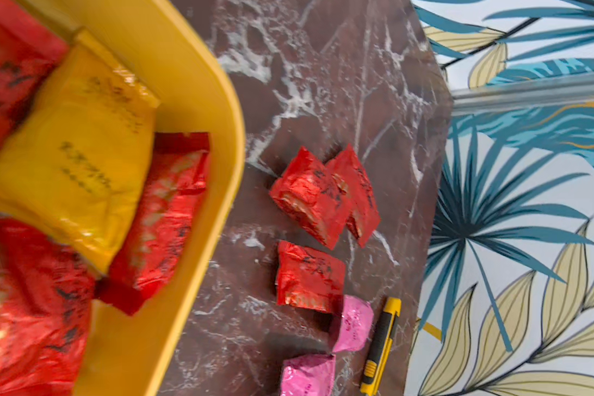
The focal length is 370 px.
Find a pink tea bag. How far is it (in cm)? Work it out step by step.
Pixel: (349, 328)
Edges: (342, 351), (359, 298)
Span in the image = √((359 − 342)² + (351 − 298)²) = 56 px
Physical span ≈ 5.4 cm
Distance from the camera = focal length × physical span ÷ span in the image = 370 × 5.4 ÷ 56 = 35.7 cm
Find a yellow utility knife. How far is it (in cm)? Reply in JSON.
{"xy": [393, 308], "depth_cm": 53.0}
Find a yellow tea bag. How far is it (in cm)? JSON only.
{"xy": [69, 167], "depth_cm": 14.6}
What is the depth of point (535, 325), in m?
0.599
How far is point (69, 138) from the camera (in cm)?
14.9
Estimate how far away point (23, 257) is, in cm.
16.2
